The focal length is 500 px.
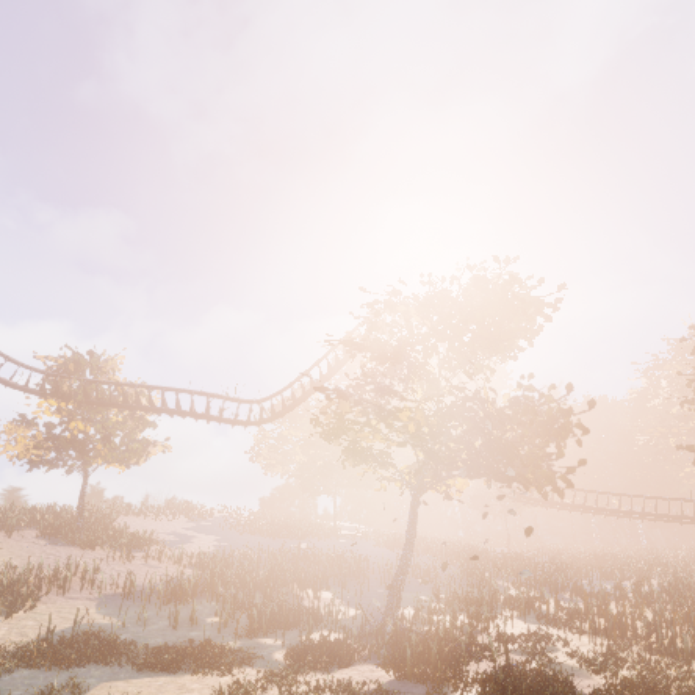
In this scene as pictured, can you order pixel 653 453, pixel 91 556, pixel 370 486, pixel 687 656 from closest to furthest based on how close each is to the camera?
1. pixel 687 656
2. pixel 91 556
3. pixel 370 486
4. pixel 653 453

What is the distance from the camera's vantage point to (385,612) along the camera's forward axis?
63.7 ft

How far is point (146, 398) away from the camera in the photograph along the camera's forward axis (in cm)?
3609

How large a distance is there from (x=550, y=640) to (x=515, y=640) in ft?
4.83

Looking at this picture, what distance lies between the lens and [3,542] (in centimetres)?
3069

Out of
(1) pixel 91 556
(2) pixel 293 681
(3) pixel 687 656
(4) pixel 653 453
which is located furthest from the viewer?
(4) pixel 653 453

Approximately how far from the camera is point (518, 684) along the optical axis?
43.0 feet

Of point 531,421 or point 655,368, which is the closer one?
point 531,421

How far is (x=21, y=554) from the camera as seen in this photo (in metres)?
28.4

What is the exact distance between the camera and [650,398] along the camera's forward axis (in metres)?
55.8

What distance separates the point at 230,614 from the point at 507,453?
528 inches

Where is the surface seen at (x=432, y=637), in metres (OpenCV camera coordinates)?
(3.10, 10.29, 17.26)

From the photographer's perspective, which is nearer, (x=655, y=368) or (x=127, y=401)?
(x=127, y=401)

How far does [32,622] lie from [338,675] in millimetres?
12034

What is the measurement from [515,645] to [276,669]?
30.1 feet

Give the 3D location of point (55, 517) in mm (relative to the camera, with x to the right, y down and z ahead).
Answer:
(-20948, 12506, 38215)

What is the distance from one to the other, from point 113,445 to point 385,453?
17.8 m

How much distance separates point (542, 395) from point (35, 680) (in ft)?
56.6

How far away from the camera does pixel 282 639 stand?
18.3m

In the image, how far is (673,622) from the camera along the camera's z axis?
19.6 meters

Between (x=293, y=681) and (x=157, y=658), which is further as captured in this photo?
(x=157, y=658)

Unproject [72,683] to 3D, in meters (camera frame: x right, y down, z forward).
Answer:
(-7.02, 8.75, 13.49)

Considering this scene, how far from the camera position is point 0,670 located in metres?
14.3
